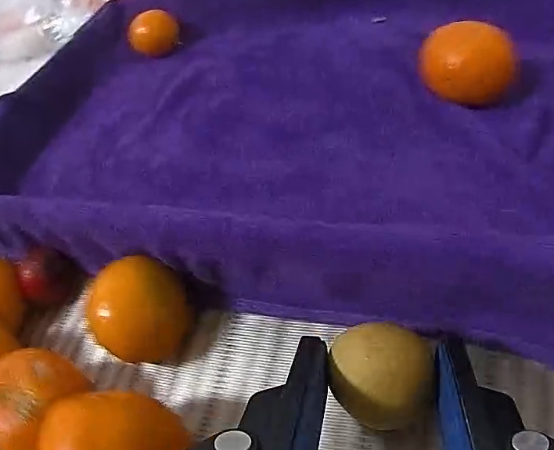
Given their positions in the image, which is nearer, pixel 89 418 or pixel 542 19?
pixel 89 418

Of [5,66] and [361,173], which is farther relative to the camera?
[5,66]

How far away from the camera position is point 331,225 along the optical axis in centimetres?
12.0

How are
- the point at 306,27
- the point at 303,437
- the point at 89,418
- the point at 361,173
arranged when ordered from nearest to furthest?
1. the point at 303,437
2. the point at 89,418
3. the point at 361,173
4. the point at 306,27

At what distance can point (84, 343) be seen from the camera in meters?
0.17

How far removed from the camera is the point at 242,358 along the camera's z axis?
0.478 ft

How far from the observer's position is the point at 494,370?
118 mm

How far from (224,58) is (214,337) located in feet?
0.59

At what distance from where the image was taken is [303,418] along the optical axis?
0.279 feet

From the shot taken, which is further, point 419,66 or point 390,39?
point 390,39

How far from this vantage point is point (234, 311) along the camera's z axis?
157mm

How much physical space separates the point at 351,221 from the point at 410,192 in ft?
0.08

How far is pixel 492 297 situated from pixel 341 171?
0.283 feet

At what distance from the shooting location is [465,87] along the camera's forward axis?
0.17m

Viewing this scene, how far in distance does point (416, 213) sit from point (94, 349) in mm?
125

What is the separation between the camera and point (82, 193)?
225 millimetres

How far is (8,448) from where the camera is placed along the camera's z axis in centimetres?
11.9

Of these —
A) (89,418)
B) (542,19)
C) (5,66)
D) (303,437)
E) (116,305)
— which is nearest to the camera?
(303,437)

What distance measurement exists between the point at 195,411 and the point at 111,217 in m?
0.07

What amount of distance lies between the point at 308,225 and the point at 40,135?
0.743ft

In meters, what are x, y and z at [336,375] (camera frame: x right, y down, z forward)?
(0.013, 0.034, 0.106)

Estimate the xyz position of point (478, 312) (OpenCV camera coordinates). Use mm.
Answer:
(51, 23, 114)

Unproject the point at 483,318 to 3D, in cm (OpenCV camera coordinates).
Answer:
(5.3, 2.4, 11.5)
